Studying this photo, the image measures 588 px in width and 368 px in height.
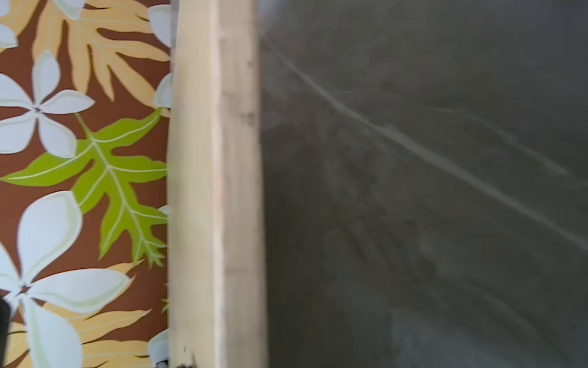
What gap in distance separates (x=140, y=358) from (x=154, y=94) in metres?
0.39

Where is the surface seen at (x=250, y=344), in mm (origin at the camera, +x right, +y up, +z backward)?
(-7, -23, -54)

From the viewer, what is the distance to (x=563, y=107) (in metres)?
0.14

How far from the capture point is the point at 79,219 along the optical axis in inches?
17.77

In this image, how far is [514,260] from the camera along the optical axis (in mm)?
152

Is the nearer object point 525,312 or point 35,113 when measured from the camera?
point 525,312

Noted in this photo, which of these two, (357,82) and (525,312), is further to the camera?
(357,82)

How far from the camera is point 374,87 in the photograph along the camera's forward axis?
0.20 m

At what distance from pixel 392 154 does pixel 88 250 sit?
449 millimetres

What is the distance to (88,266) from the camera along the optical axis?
45.5 centimetres

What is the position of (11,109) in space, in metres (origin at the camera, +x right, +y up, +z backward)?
(-0.384, 0.096, -0.404)

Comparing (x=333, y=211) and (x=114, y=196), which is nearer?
(x=333, y=211)

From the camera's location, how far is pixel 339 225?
219mm

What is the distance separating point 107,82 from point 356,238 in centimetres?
46.1

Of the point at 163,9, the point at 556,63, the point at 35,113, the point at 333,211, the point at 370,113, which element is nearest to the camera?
the point at 556,63

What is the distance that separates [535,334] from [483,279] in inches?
0.88

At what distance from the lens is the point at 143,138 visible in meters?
0.52

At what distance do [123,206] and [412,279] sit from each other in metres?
0.45

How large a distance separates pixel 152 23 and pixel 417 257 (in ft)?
1.78

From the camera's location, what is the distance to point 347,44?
0.22 m

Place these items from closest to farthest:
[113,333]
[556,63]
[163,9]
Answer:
[556,63]
[113,333]
[163,9]

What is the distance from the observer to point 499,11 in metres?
0.16

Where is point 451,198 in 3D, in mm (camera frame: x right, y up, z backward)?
(65, -6, -169)
